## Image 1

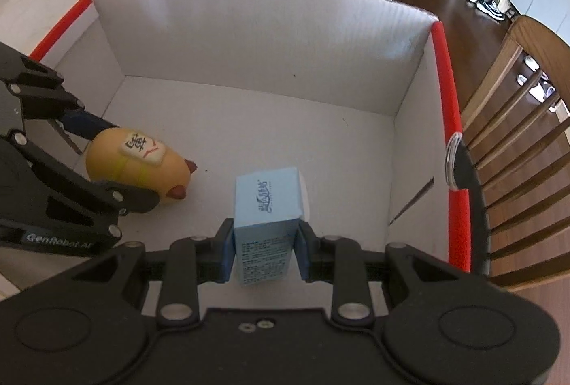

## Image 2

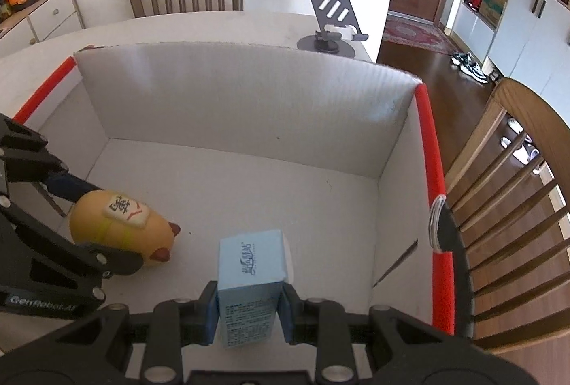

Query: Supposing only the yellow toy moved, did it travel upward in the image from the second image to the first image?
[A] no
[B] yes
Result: B
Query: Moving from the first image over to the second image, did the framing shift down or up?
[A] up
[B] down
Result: A
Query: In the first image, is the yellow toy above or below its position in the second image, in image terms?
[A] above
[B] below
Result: A
